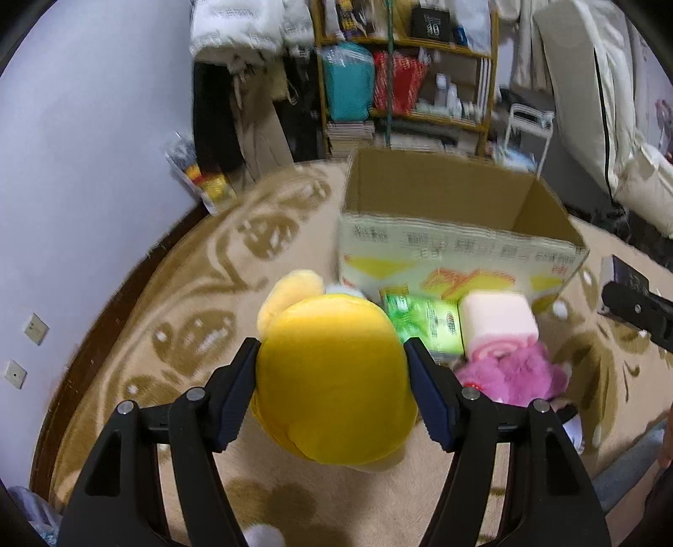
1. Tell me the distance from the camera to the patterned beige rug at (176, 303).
I'd estimate 0.291 meters.
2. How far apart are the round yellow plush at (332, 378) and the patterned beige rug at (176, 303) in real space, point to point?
0.280 meters
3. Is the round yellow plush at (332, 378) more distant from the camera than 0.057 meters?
Yes
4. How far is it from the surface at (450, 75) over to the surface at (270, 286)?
Best guess: 1.267 meters.
